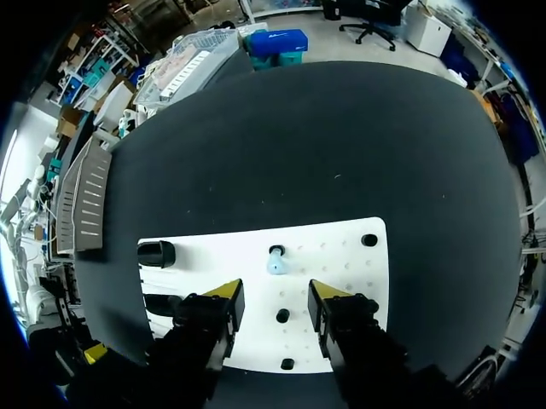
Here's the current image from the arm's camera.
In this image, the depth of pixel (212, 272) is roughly 6.6 inches.
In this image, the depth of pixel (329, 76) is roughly 7.4 inches.
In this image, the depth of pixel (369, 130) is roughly 6.5 inches.
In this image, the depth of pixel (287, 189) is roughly 6.9 inches.
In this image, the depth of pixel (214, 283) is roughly 6.5 inches.
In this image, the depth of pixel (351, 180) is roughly 6.4 inches.
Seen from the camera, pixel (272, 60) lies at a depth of 32.9 inches.
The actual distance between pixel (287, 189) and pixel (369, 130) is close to 4.6 inches.
